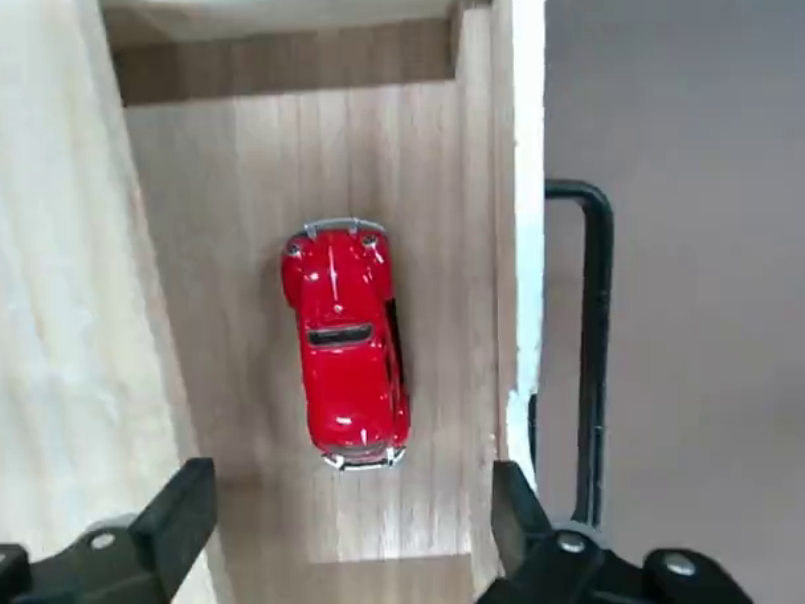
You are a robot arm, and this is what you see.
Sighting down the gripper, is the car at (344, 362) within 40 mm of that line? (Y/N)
Y
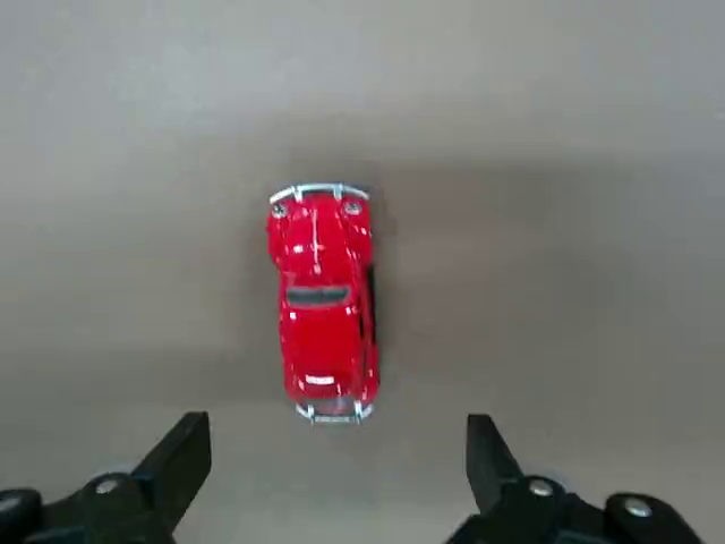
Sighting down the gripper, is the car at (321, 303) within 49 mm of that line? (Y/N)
Y
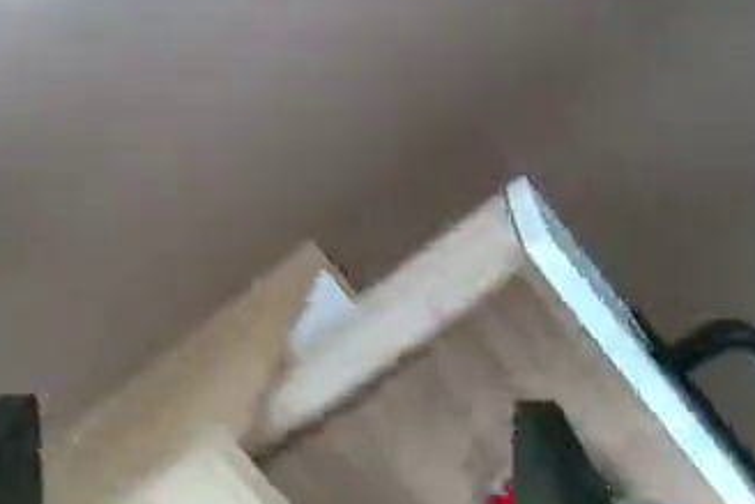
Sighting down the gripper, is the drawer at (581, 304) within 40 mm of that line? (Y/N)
N
